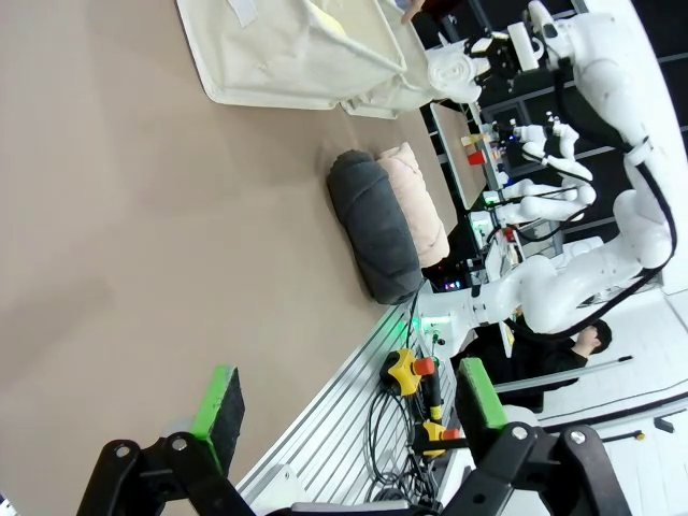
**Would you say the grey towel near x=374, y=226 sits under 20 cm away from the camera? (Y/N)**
N

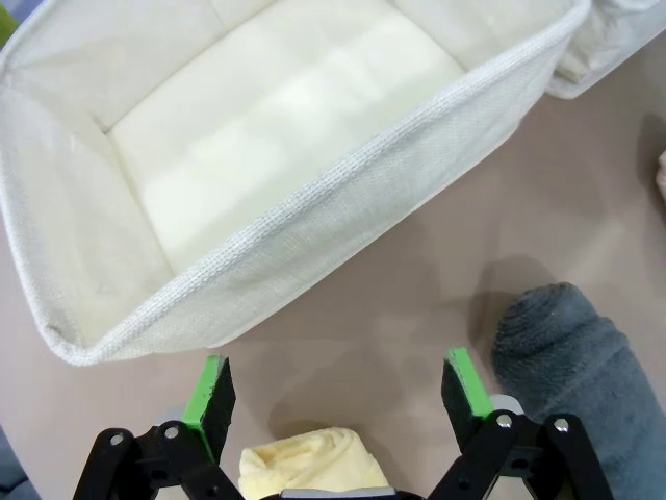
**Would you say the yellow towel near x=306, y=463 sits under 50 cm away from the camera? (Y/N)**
Y

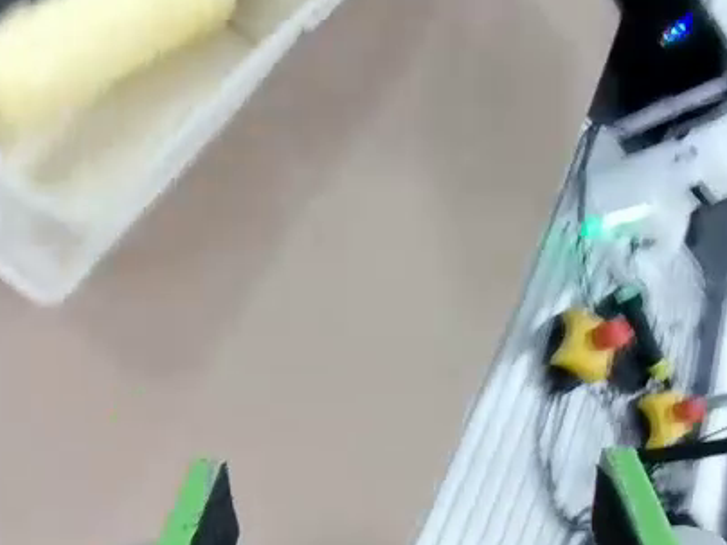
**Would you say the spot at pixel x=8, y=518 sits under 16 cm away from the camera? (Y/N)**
N

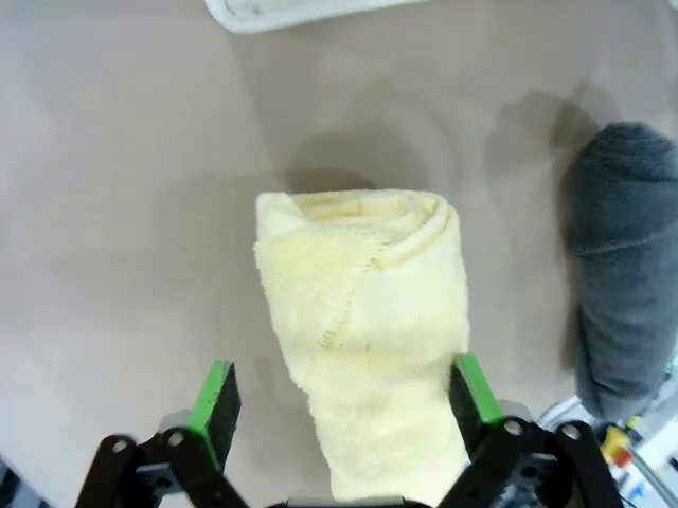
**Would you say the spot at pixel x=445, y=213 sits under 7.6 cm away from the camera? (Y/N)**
N

